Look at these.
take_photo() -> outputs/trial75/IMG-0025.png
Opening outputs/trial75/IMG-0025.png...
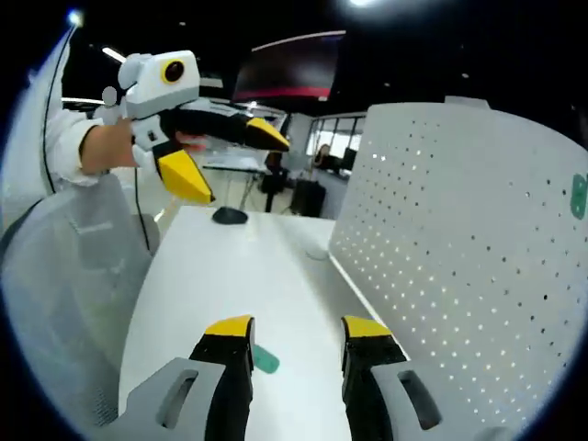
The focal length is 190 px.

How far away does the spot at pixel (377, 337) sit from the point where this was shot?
7.7 cm.
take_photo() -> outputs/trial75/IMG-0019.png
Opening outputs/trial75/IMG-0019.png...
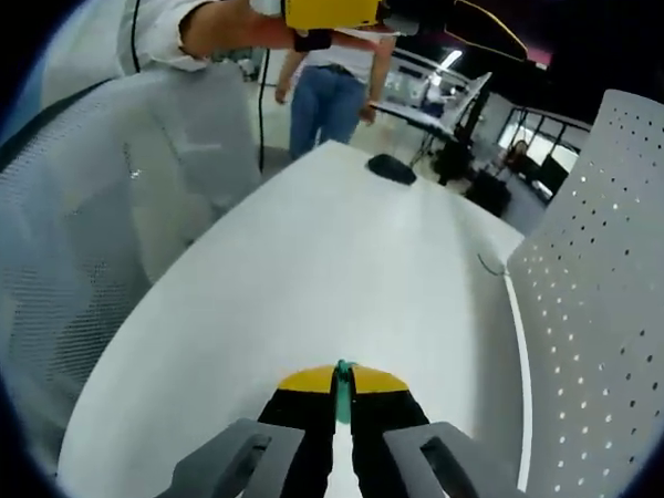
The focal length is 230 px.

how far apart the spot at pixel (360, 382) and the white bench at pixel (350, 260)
15.9 cm.
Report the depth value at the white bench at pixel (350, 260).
23.9 cm.
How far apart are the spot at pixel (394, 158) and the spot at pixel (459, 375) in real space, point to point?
38.5 cm.
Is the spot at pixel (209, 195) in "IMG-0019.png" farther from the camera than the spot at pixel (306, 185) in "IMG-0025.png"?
No.
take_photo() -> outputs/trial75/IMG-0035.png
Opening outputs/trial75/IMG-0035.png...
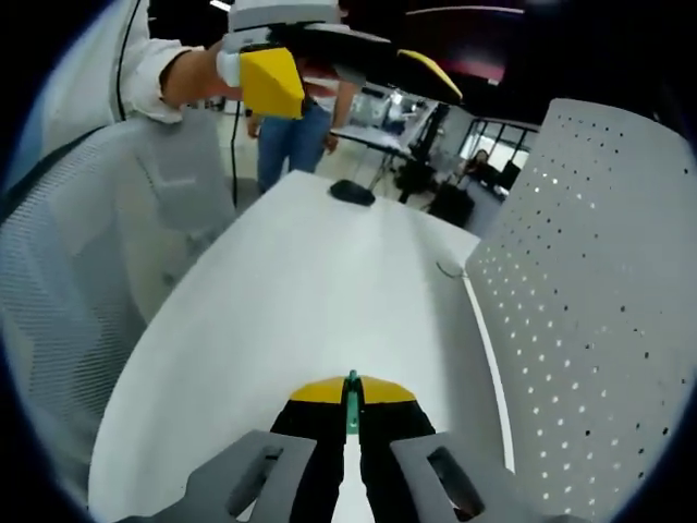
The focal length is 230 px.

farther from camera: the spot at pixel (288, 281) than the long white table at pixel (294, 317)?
Yes.
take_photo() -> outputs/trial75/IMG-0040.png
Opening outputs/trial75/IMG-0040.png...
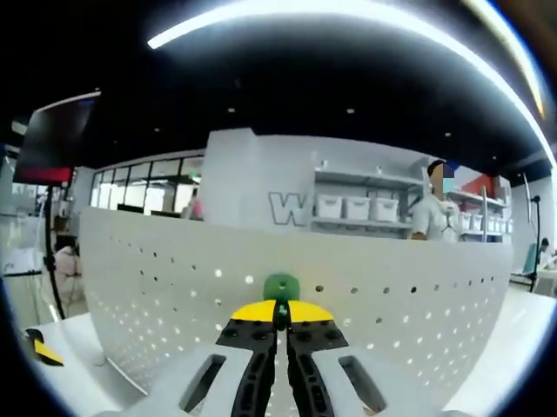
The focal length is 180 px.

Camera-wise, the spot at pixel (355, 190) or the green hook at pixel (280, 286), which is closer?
The green hook at pixel (280, 286).
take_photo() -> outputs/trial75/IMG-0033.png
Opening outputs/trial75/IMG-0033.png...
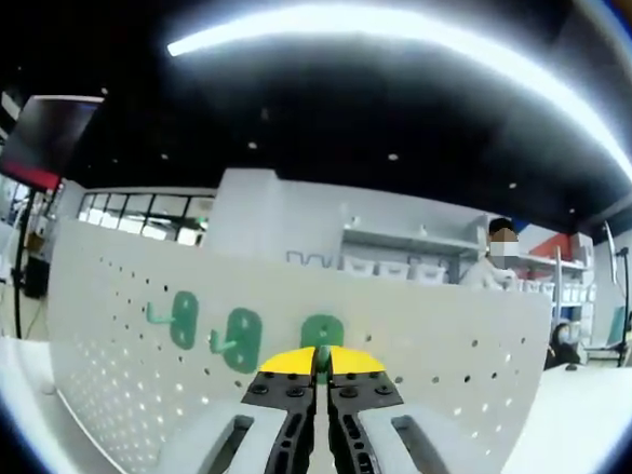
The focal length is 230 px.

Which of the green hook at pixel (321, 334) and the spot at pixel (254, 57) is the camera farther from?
The spot at pixel (254, 57).
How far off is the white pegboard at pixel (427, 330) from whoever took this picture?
12.2 cm.
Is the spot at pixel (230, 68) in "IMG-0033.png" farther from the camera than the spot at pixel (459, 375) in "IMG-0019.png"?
Yes.
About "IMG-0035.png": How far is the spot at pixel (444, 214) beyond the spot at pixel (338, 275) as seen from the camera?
218.1 cm.
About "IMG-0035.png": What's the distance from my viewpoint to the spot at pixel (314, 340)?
20.8 cm.
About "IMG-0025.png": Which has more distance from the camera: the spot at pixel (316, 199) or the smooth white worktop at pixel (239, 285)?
The spot at pixel (316, 199).
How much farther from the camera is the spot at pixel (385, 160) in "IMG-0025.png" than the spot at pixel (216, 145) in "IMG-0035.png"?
6.9 cm.
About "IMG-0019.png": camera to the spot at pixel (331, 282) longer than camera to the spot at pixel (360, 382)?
Yes.
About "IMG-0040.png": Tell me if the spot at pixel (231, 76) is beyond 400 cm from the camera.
No.
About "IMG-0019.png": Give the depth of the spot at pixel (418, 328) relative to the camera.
19.7 cm.
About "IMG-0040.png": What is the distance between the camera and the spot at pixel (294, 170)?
257.1 cm.
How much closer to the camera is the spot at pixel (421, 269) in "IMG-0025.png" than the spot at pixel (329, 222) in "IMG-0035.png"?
15.0 cm.
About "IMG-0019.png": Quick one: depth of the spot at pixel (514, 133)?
339.3 cm.
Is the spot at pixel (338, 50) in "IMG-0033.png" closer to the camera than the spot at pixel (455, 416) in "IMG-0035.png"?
No.
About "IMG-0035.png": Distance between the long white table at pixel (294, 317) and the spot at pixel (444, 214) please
260.6 cm.
